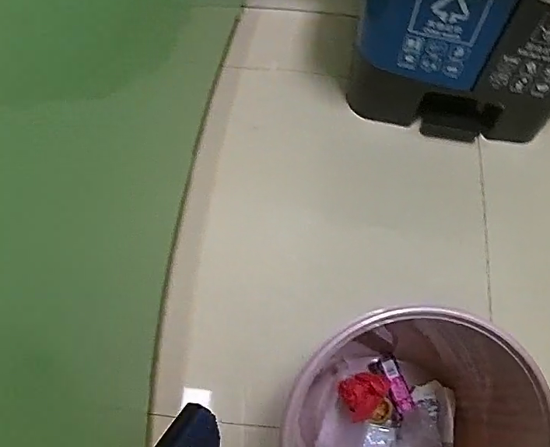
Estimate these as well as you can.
Which is farther from the spot the photo was taken from, pixel (521,329) or pixel (60,269)?
pixel (521,329)
What is the depth value of pixel (506,82)?
637 mm
Distance of pixel (442,62) from the lens?
634 mm
Could you estimate how far pixel (277,167) is from the camera?
752 mm
Give me the range from the camera to pixel (106,345).
424 mm
Determine whether pixel (227,102) is located at a distance greater than 600 mm from the camera.
yep
How far are pixel (106,345) and pixel (521,329) from each other?
556 mm
